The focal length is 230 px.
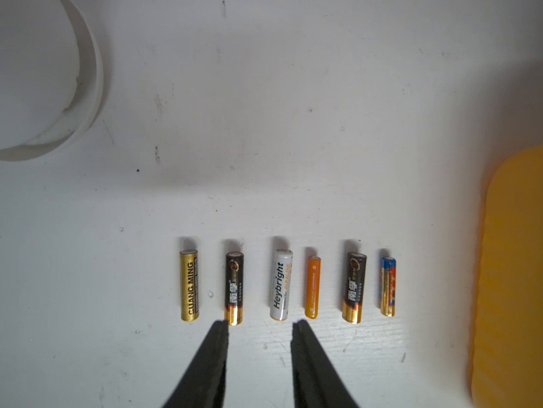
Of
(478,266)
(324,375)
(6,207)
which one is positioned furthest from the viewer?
(478,266)

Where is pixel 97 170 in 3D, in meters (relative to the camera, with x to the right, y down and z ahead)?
(-0.135, -0.024, 0.171)

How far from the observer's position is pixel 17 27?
129mm

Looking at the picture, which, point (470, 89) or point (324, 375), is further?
point (470, 89)

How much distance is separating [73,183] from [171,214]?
7.8 cm

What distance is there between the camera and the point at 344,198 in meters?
0.19

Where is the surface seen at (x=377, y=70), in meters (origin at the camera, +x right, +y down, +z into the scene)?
(0.084, -0.099, 0.183)

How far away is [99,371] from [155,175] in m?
0.15

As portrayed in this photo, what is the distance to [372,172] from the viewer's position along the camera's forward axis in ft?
0.61

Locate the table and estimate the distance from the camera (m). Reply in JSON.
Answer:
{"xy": [292, 141], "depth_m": 0.181}

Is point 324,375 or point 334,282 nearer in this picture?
point 324,375

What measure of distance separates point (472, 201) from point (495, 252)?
4.0 centimetres

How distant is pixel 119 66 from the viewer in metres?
0.17

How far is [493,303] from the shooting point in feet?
0.57

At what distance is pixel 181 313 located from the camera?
0.566ft

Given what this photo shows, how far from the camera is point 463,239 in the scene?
19.6 cm

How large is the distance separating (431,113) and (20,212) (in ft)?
1.09

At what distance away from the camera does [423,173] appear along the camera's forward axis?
0.624ft
